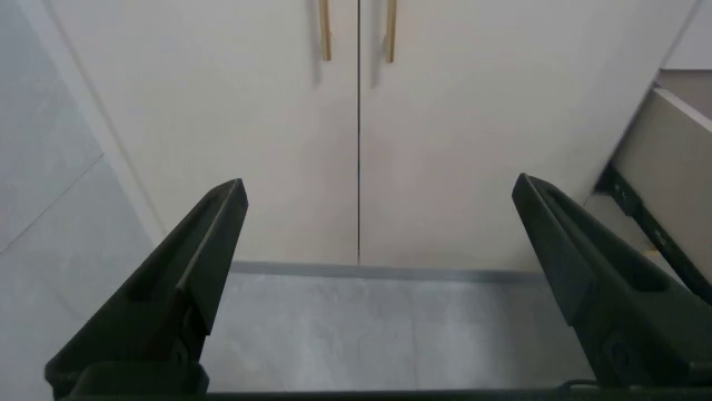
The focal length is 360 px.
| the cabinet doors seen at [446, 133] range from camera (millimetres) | 560 |
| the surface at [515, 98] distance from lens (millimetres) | 515 |
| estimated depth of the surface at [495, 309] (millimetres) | 859 |
